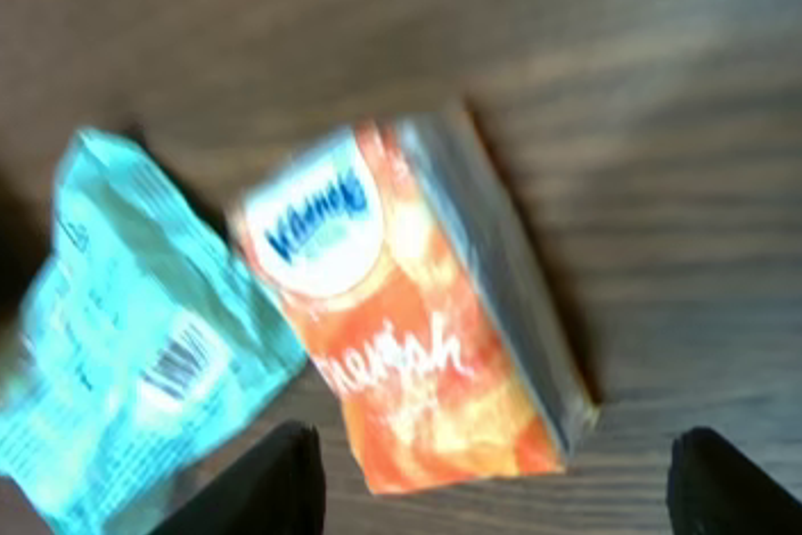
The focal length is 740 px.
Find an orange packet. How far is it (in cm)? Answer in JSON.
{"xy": [381, 237], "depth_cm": 14.0}
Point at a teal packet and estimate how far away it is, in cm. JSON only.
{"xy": [158, 354], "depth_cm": 18.6}
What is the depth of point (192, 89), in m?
0.180
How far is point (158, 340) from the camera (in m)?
0.185
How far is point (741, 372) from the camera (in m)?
0.142
